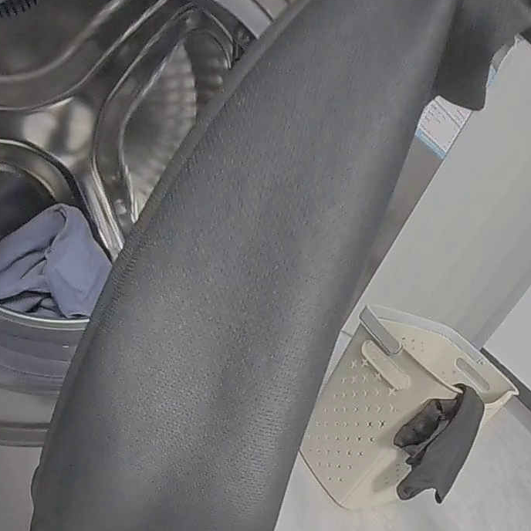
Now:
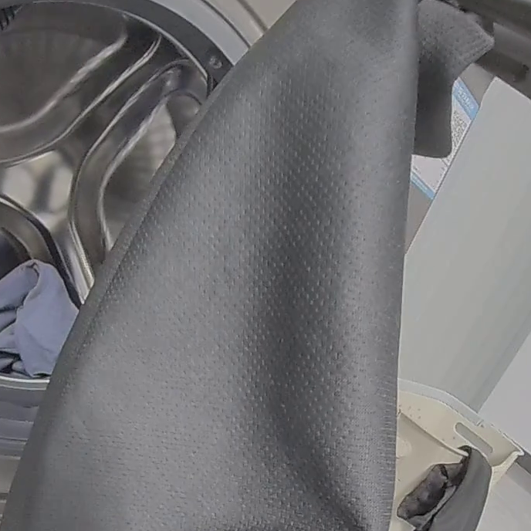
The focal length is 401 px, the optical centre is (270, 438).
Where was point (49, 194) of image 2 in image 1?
[67, 135]
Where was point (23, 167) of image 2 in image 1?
[42, 111]
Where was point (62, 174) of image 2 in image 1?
[80, 114]
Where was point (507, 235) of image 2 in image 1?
[526, 171]
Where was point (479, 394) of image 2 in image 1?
[484, 330]
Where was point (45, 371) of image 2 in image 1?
[79, 312]
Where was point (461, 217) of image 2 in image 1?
[480, 150]
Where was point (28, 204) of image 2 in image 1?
[46, 145]
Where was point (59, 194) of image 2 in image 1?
[77, 134]
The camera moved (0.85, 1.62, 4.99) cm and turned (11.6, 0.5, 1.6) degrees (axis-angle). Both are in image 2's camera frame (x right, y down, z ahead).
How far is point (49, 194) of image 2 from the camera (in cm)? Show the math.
In image 1: (67, 135)
Lens distortion: too large to triangulate
Depth by eye ~ 39.0 cm
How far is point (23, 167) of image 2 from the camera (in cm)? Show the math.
In image 1: (42, 111)
Lens distortion: too large to triangulate
Depth by eye ~ 35.5 cm
